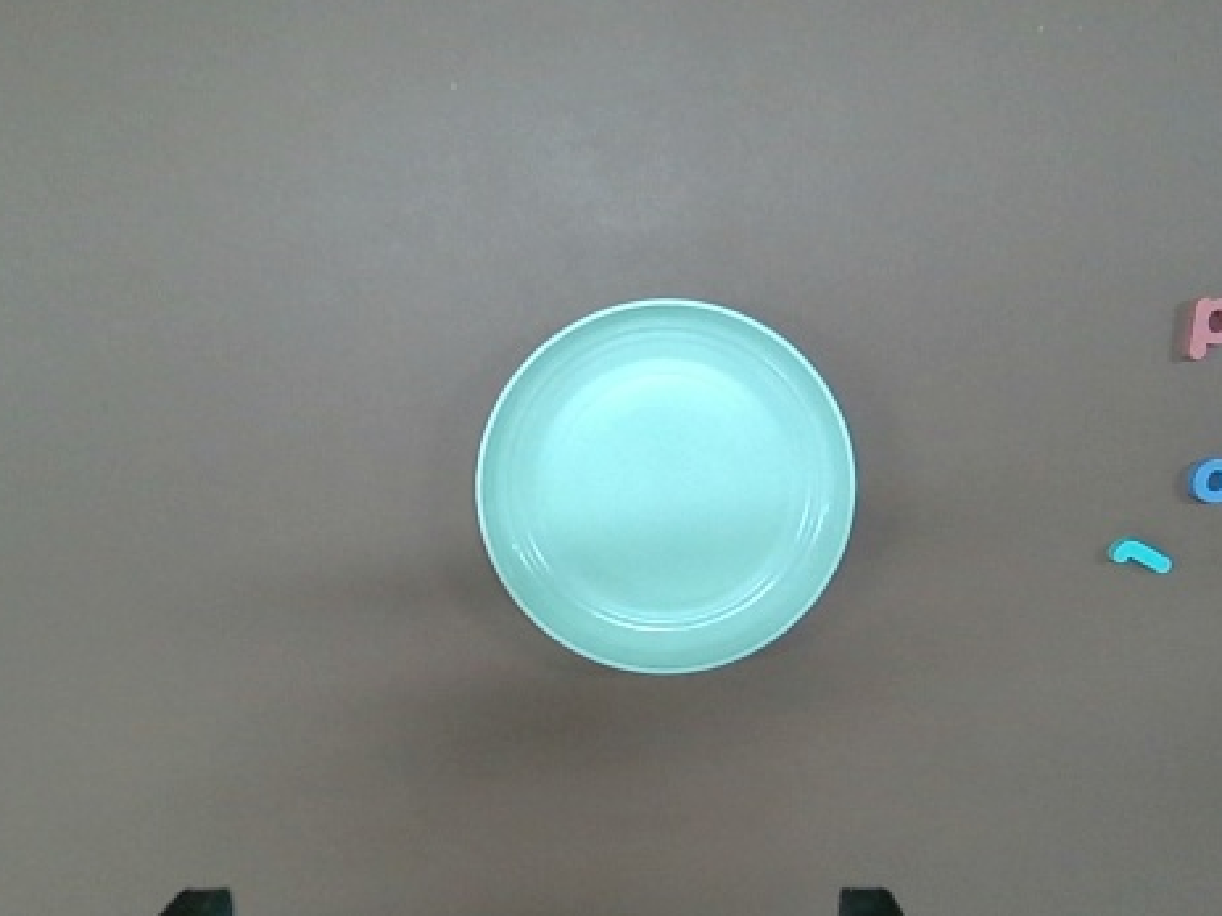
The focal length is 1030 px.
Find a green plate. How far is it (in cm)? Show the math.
Position in the image: (663, 484)
Edge pixels: (497, 570), (834, 402)
Size in the image = sqrt((834 - 497)^2 + (570 - 402)^2) = 377 px
Real size ≈ 19.6 cm
Distance from the camera = focal length * real size / size in the image = 1030 * 19.6 / 377 = 53.5 cm
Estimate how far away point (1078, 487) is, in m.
0.561
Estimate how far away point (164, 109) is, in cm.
52.1
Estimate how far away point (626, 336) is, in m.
0.532
